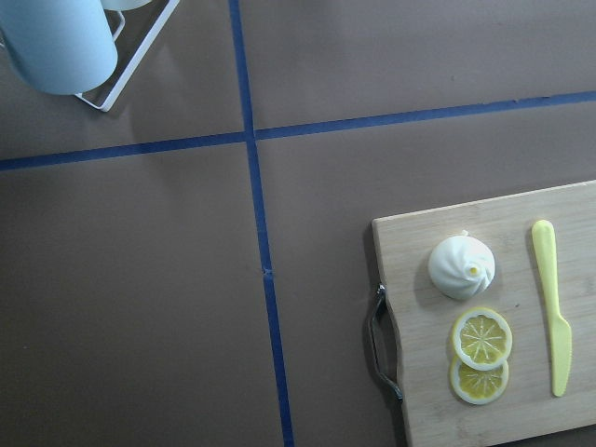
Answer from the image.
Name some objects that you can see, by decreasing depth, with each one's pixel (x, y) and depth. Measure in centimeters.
yellow plastic knife: [560, 331]; 42.6 cm
lemon slice: [474, 386]; 42.4 cm
wooden cutting board: [422, 318]; 42.2 cm
lemon slice: [481, 338]; 42.0 cm
white garlic bulb: [461, 267]; 38.6 cm
light blue mug: [55, 47]; 29.6 cm

